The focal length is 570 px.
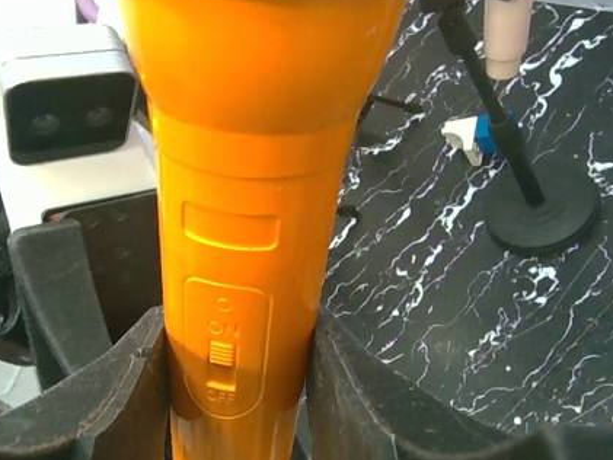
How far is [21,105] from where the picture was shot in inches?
6.61

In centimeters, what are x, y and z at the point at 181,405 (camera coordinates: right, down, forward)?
(-2.8, 4.0, 12.6)

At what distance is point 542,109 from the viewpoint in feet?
2.253

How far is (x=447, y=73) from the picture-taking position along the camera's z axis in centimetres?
80.2

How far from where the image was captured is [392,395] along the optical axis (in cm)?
8.8

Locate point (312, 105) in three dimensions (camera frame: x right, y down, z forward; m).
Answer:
(0.001, -0.018, 0.084)

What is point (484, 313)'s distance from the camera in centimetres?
58.9

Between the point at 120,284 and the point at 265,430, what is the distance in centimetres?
9.4

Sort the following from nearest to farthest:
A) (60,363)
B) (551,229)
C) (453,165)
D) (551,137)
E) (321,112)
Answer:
(321,112)
(60,363)
(551,229)
(551,137)
(453,165)

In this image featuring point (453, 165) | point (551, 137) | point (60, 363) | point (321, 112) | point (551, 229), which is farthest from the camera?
point (453, 165)

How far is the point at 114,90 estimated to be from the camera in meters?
0.182

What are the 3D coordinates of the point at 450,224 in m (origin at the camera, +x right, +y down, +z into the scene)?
(0.161, -0.005, 0.665)

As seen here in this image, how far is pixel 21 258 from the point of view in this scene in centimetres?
16.7

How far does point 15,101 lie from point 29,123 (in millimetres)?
11

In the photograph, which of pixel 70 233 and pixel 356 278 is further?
pixel 356 278

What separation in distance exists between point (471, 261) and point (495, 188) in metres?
0.090

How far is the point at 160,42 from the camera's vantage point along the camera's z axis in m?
0.080

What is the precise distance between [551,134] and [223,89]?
0.652 metres

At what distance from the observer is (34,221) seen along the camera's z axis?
0.180 m

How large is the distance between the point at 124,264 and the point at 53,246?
1.19 inches

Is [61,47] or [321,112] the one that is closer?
[321,112]

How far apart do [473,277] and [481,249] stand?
0.034 m

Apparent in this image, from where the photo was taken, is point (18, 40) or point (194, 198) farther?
point (18, 40)
